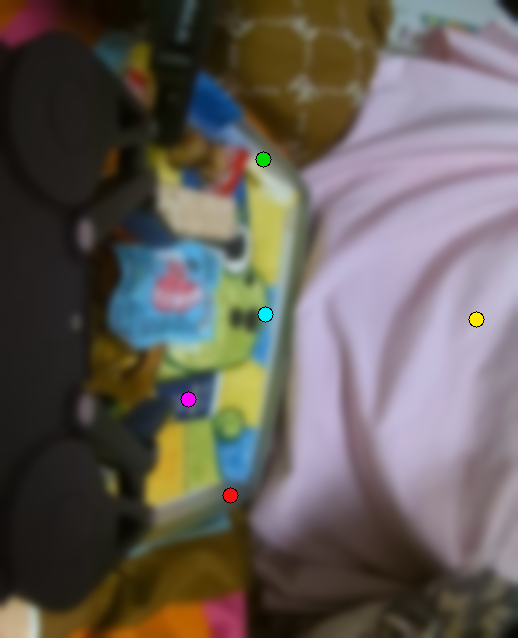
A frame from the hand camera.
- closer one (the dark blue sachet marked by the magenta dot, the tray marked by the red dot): the dark blue sachet
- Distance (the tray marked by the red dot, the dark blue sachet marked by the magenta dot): 13 cm
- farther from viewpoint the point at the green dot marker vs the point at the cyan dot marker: the point at the cyan dot marker
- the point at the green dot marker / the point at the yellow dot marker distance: 29 cm
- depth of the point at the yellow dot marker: 26 cm
